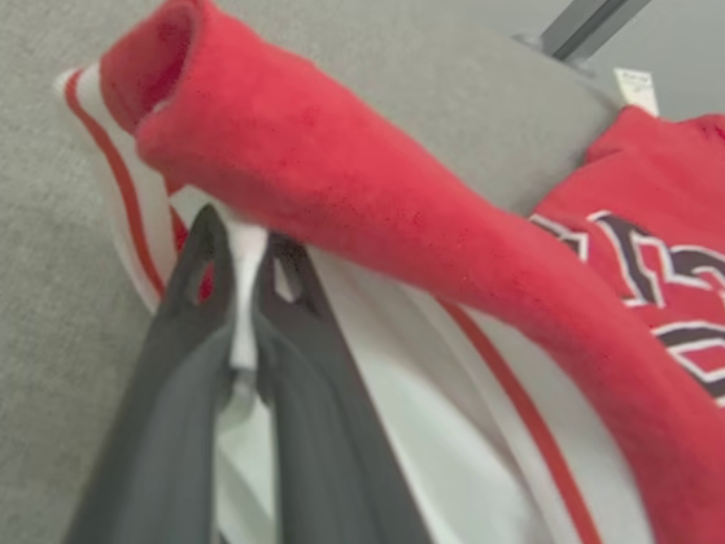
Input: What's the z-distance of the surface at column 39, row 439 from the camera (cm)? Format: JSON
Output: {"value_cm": 15}
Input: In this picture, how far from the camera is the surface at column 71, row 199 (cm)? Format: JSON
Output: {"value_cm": 18}
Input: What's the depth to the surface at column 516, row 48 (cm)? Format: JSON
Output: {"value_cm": 38}
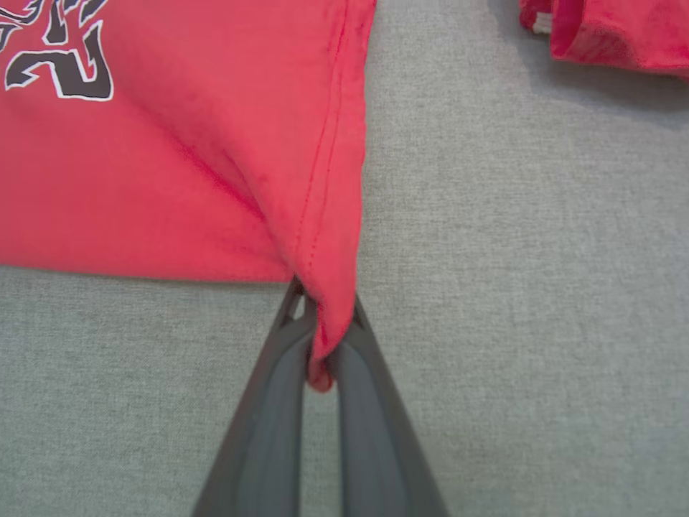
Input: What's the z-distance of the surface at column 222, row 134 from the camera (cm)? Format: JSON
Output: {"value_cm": 15}
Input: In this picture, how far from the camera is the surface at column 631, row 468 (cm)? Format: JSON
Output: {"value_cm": 14}
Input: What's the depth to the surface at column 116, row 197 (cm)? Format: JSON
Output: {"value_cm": 16}
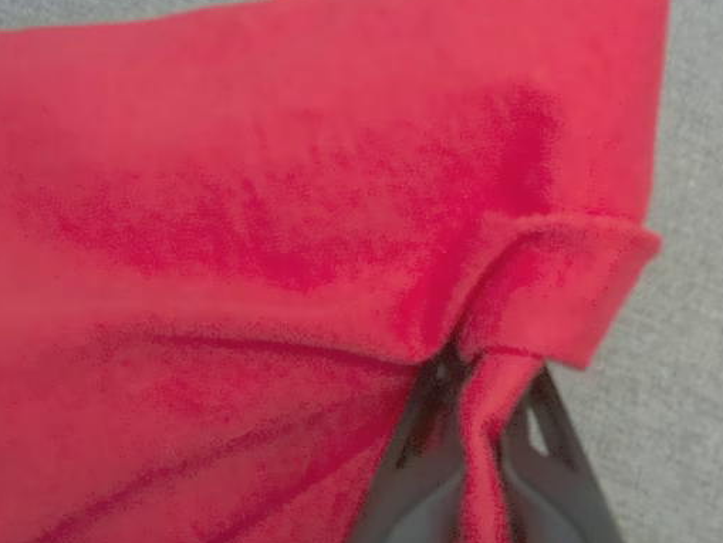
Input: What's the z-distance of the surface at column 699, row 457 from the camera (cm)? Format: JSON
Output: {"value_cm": 15}
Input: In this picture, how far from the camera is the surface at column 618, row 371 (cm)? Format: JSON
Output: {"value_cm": 16}
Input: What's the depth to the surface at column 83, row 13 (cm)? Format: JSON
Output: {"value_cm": 19}
